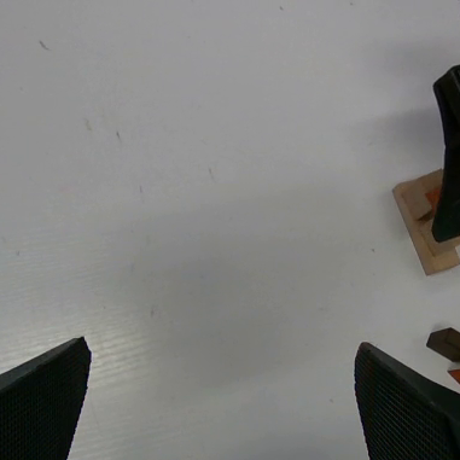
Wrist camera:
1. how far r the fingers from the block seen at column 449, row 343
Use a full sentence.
Right now, the block seen at column 449, row 343 is 307 millimeters from the gripper tips.
